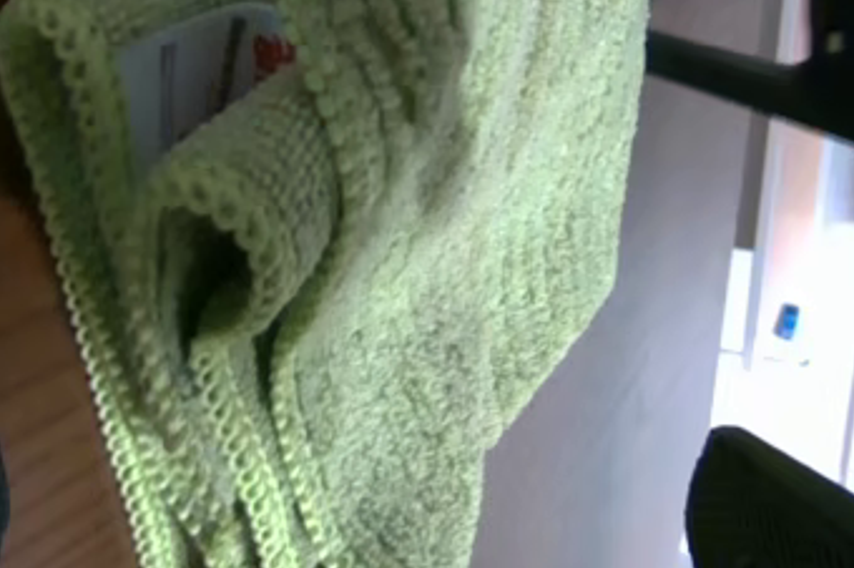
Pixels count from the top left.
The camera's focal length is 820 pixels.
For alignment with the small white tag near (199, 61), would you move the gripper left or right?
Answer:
Left.
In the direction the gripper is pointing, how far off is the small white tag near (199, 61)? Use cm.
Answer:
Roughly 1.9 cm.
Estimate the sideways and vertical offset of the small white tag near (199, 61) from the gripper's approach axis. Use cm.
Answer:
Left: 1.5 cm, then up: 4.3 cm.
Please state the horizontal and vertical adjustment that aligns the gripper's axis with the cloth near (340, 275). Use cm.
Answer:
Right: 0.1 cm, then up: 2.1 cm.
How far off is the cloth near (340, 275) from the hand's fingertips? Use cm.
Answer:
Roughly 2.3 cm.
